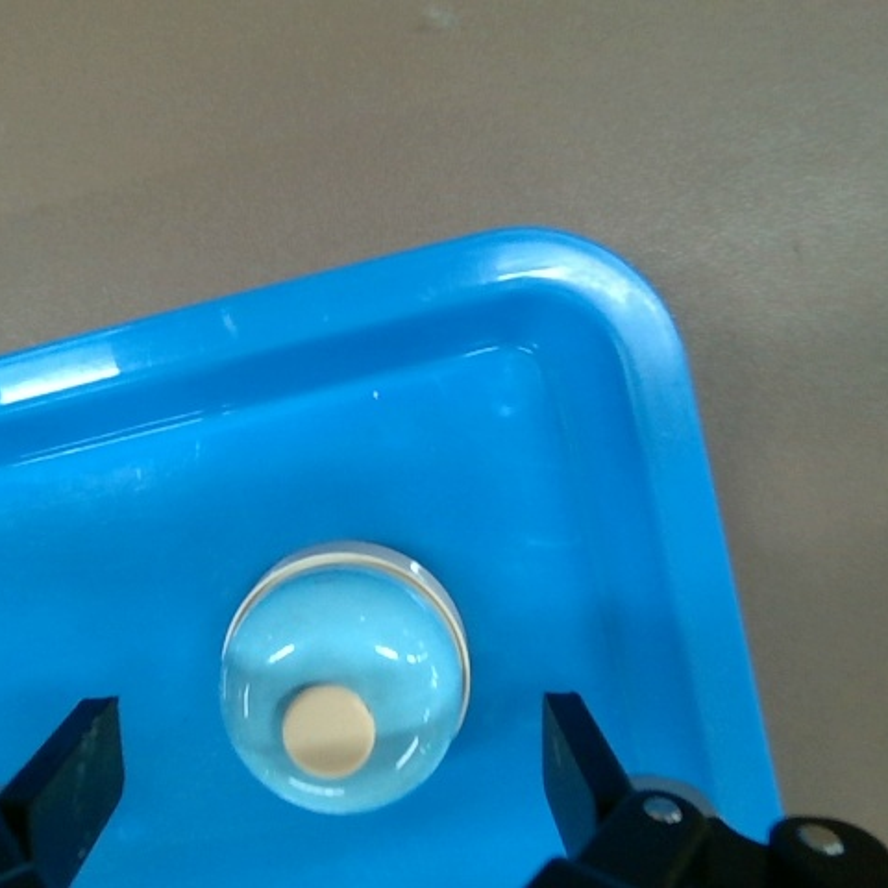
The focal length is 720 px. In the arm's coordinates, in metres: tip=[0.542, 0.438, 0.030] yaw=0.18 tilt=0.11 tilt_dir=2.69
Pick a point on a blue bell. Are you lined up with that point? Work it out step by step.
Blue bell: pixel (343, 700)
Where the gripper would land: (331, 707)
Error right in the image ≈ 0.005 m
Error up in the image ≈ 0.007 m
Image right, in the arm's axes = (cos(yaw), sin(yaw)) = (cos(0.18), sin(0.18)) = (0.984, 0.179)
Image up, in the arm's axes = (-sin(yaw), cos(yaw)) = (-0.179, 0.984)
Move = error right * image right + error up * image up = 0.005 * (0.984, 0.179) + 0.007 * (-0.179, 0.984) = (0.004, 0.008) m
New position = tip + move = (0.542, 0.438) + (0.004, 0.008) = (0.546, 0.446) m
Distance to move = sqrt(0.004^2 + 0.008^2) = 0.009 m
Lined up (within 0.02 m)? 0.009 < 0.02, so yes
